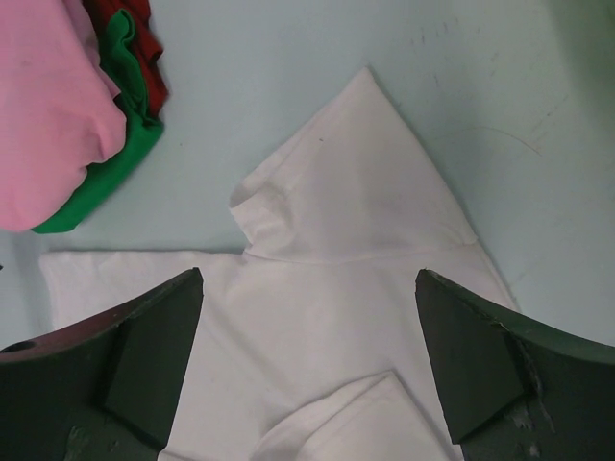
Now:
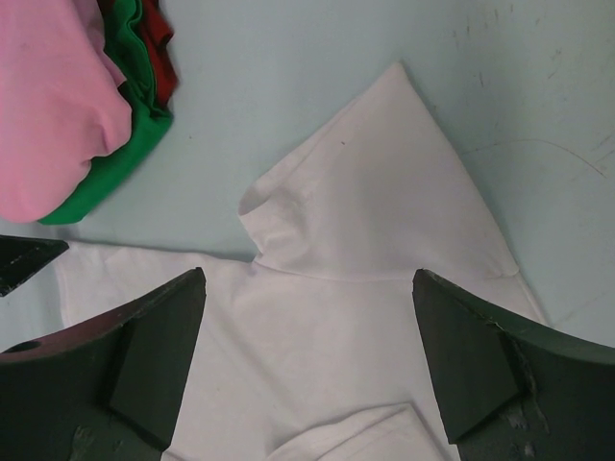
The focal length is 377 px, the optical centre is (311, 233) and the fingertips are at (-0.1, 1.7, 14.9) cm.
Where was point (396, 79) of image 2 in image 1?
[365, 82]
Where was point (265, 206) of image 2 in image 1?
[254, 199]
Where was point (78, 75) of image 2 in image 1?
[76, 88]
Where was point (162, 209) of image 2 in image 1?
[155, 212]
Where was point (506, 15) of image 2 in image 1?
[453, 26]
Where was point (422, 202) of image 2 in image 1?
[393, 186]
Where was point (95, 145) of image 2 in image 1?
[92, 152]
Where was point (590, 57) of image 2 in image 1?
[521, 57]
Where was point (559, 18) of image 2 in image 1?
[495, 27]
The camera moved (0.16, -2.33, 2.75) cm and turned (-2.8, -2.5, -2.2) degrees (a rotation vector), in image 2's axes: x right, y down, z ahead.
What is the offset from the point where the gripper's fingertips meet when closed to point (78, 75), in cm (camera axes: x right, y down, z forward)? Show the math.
Match in image 1: (76, 88)
Lens distortion: small
With the camera's turn undone = (76, 88) rotated by (2.8, 2.5, 2.2) degrees = (100, 62)
Parallax in x = 100 - 78 = 22 px
Pixels from centre = 100 - 311 = -211 px
Depth = (focal length · move right - pixels from centre · move ahead) / parallax = (377 · 0.16 - (-211) · 2.75) / 22 = (60.32 - (-580.25)) / 22 = 640.57 / 22 = 29.1 cm
Right of the camera ≈ -18.3 cm
Down from the camera ≈ -12.4 cm
From the fingertips = (right, down, depth) - fingertips = (-18.3, -12.4, 29.1) - (-0.1, 1.7, 14.9) = (-18.2, -14.1, 14.2) cm
Would the fingertips close on that exact spot? no
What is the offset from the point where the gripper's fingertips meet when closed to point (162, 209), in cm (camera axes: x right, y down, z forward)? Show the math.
Match in image 1: (155, 212)
Lens distortion: small
With the camera's turn undone = (155, 212) rotated by (2.8, 2.5, 2.2) degrees = (175, 188)
Parallax in y = 188 - 209 = -21 px
Pixels from centre = 188 - 233 = -45 px
Depth = (focal length · move down - pixels from centre · move ahead) / parallax = (377 · (-2.33) - (-45) · 2.75) / (-21) = (-878.41 - (-123.75)) / (-21) = -754.66 / (-21) = 35.9 cm
Right of the camera = (x - centre x) · depth / focal length = (162 - 311) · 35.9 / 377 = -14.2 cm
Down from the camera = (y - centre y) · depth / focal length = (209 - 233) · 35.9 / 377 = -2.3 cm
From the fingertips = (right, down, depth) - fingertips = (-14.2, -2.3, 35.9) - (-0.1, 1.7, 14.9) = (-14.1, -4.0, 21.0) cm
Would the fingertips close on that exact spot? no
